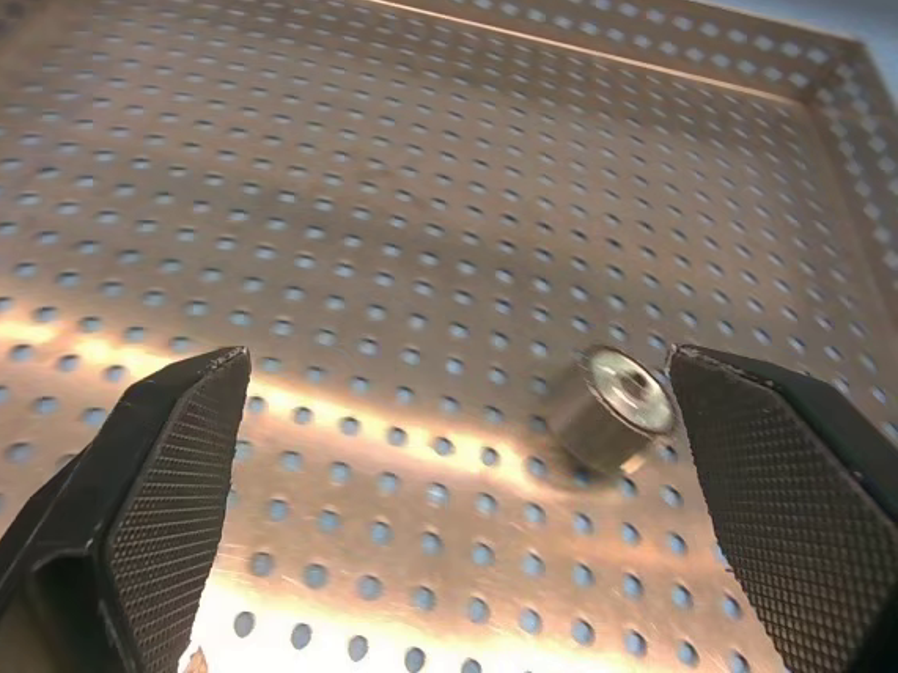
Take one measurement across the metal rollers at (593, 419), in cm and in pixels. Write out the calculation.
Real span ≈ 4.2 cm
Endpoints: (559, 450), (647, 371)
Span in pixels = √((647 − 559)² + (450 − 371)²) = 118 px
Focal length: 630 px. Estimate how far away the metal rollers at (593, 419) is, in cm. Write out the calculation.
Depth = focal length × real span / span in pixels = 630 × 4.2 / 118 = 22.4 cm
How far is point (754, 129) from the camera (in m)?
0.366
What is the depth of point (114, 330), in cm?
22.4
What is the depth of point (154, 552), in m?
0.067
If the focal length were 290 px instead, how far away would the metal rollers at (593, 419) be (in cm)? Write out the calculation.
Depth = focal length × real span / span in pixels = 290 × 4.2 / 118 = 10.3 cm
